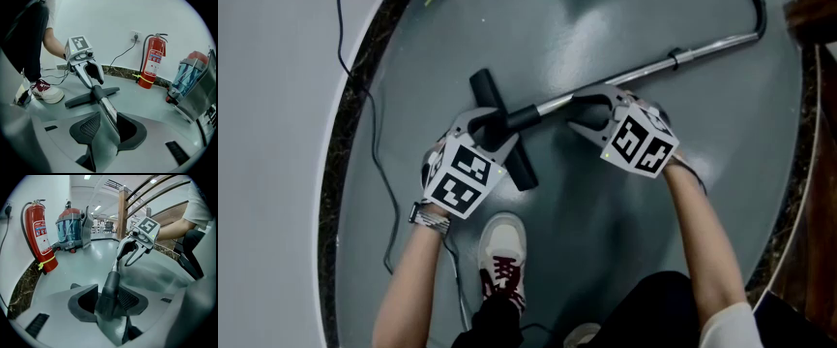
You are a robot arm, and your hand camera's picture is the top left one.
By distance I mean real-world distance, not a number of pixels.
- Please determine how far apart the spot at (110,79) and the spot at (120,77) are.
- Approximately 116 millimetres.
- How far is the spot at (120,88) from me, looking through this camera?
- Approximately 352 millimetres.
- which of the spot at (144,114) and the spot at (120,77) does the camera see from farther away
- The spot at (120,77).
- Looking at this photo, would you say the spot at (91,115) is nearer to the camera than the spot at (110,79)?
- Yep.
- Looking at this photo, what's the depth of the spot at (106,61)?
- Approximately 491 millimetres.
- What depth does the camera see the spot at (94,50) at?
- Approximately 458 millimetres.
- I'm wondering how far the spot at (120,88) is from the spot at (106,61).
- Approximately 324 millimetres.
